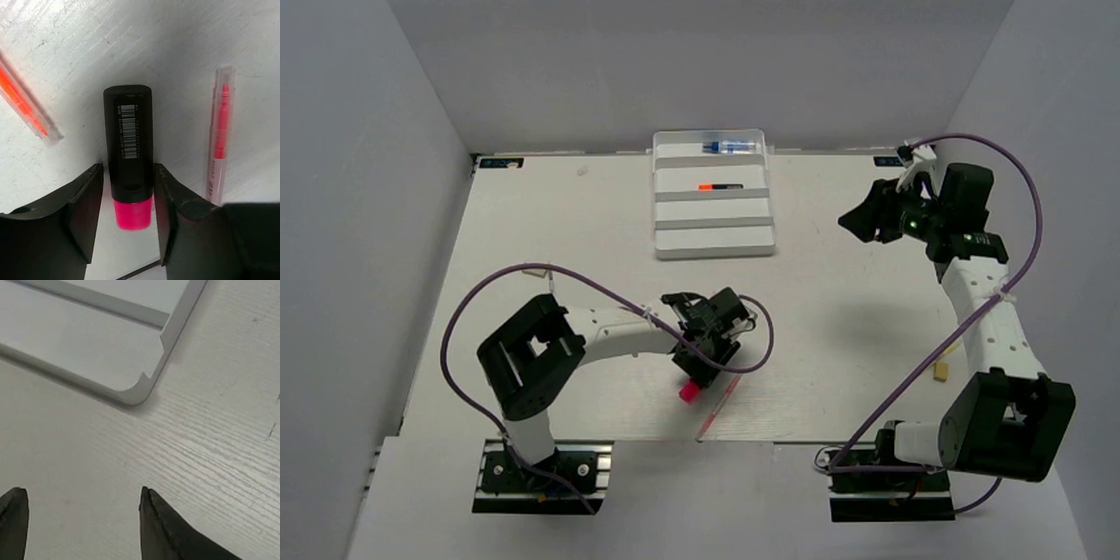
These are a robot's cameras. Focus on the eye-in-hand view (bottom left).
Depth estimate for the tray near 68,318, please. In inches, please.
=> approx. 17.5in
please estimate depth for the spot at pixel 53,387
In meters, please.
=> approx. 0.430m
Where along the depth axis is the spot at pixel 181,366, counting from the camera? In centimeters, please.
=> approx. 40.3cm
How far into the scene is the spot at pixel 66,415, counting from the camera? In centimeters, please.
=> approx. 41.6cm
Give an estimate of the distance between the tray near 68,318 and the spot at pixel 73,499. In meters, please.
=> approx. 0.180m
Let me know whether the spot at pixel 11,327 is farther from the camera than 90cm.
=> no
